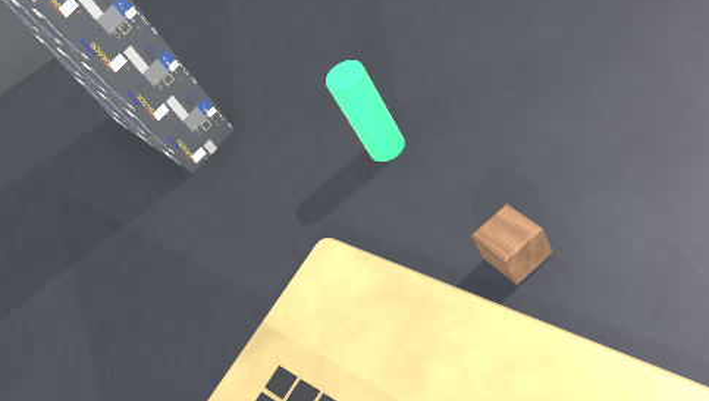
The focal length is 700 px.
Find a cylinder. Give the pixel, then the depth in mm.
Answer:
(364,110), 479 mm

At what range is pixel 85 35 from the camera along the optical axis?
49.5 cm

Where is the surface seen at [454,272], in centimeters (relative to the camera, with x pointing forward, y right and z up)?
(44.0, 6.0, -4.4)

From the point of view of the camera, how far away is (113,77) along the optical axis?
20.53 inches

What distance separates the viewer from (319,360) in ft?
1.40

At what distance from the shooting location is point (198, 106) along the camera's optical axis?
58.4 centimetres

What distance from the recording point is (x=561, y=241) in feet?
1.39

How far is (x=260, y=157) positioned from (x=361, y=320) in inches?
8.01

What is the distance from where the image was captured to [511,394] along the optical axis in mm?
370

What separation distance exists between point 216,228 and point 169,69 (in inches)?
5.32

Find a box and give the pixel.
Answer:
(99, 35)

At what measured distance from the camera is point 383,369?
0.41 metres

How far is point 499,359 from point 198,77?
446 millimetres

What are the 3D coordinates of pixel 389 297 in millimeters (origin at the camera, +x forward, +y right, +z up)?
(433, 20, -59)

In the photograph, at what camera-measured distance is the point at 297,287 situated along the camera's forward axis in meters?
0.47
